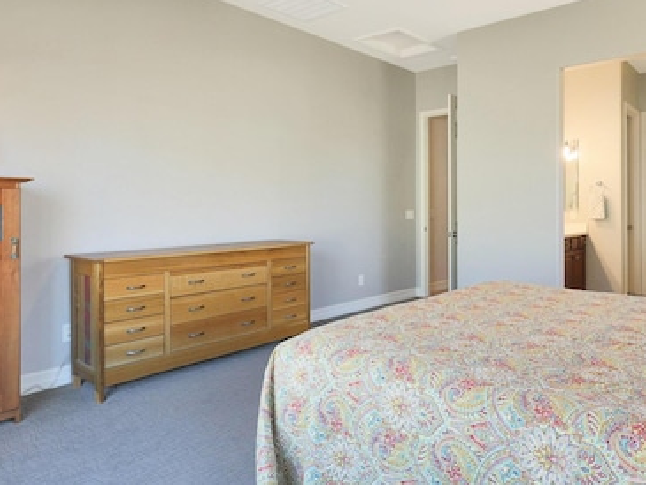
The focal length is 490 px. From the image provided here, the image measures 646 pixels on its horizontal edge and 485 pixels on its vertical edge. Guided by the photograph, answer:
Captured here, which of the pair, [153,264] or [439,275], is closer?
[153,264]

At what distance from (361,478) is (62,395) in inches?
98.8

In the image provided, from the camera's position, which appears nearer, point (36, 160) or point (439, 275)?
point (36, 160)

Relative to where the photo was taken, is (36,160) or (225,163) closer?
(36,160)

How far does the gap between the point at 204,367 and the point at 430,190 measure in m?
3.67

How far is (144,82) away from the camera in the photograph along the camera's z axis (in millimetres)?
3713

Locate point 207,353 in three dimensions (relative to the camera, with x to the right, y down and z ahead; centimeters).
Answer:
(-81, 78, 366)

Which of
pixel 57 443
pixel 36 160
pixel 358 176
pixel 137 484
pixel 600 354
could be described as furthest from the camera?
pixel 358 176

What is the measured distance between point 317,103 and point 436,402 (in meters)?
4.08

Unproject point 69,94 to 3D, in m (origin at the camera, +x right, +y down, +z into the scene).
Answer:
(-1.68, -1.00, 3.37)

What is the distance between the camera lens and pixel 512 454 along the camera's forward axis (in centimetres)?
118

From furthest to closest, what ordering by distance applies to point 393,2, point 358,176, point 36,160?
point 358,176 → point 393,2 → point 36,160

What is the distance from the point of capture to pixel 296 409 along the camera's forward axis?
1.69 m

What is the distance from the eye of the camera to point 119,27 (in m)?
3.56

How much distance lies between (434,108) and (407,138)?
50 cm

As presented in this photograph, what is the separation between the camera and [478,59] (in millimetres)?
4410

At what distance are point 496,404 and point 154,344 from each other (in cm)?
262

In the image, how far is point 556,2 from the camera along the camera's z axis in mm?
3793

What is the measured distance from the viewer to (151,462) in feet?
7.90

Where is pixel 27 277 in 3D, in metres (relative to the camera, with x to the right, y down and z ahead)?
(-1.87, 0.21, 3.30)

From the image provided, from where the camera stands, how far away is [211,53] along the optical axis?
4.08 metres

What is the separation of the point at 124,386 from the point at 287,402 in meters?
2.07

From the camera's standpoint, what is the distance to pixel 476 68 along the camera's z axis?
4.44 meters
